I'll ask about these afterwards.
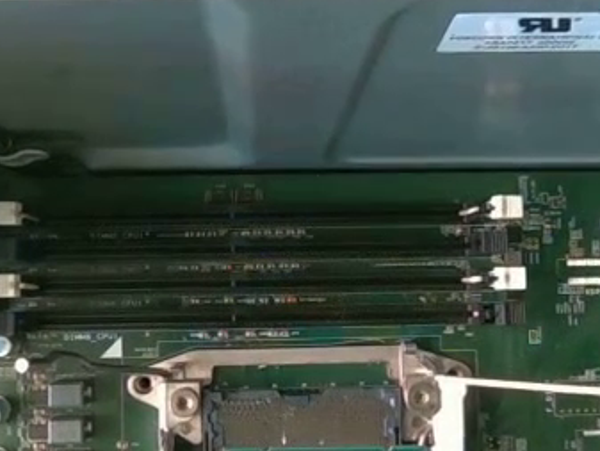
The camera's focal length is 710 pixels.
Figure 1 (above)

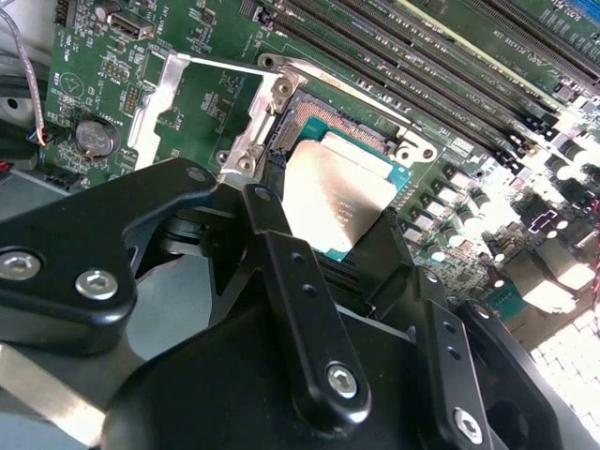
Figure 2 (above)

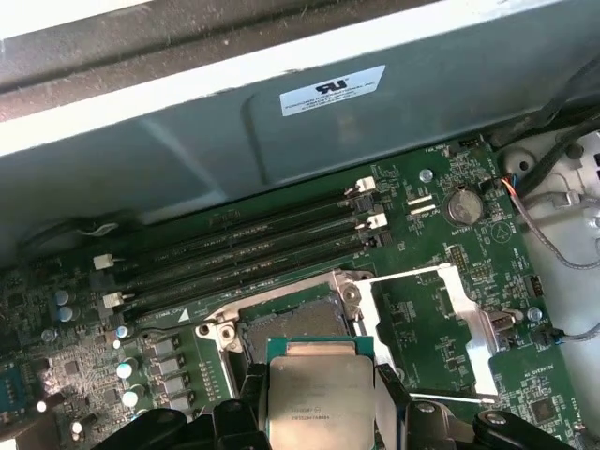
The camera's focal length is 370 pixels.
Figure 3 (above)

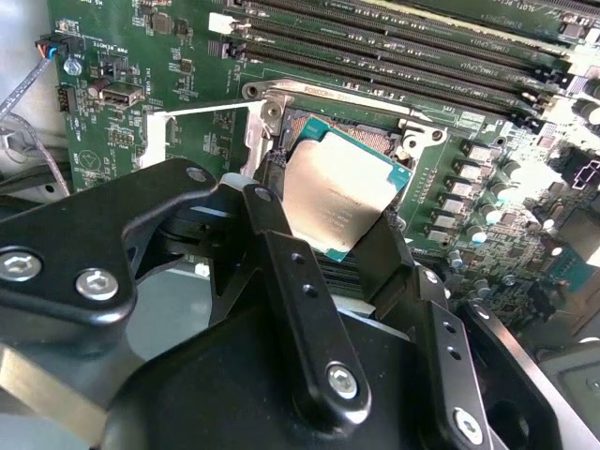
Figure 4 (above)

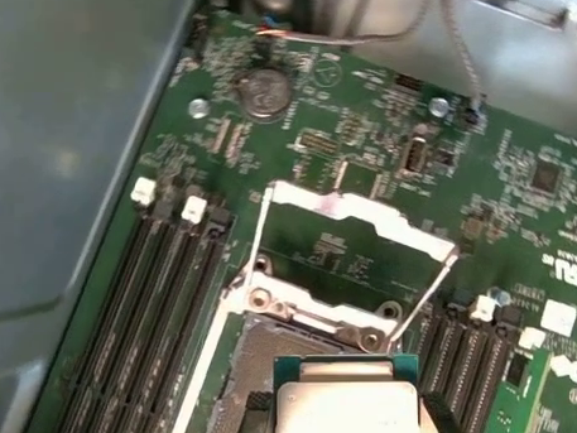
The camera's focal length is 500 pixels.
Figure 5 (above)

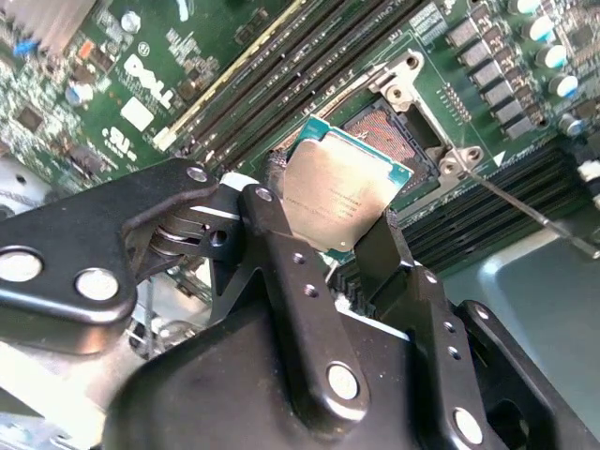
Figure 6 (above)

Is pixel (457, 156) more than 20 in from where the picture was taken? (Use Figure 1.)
No
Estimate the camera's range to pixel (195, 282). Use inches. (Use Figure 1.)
8.3 in.
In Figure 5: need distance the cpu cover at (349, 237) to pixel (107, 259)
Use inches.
My estimate is 3.8 in.
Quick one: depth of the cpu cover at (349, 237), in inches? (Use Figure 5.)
I'd estimate 8.0 in.
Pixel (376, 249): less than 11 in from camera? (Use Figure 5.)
Yes
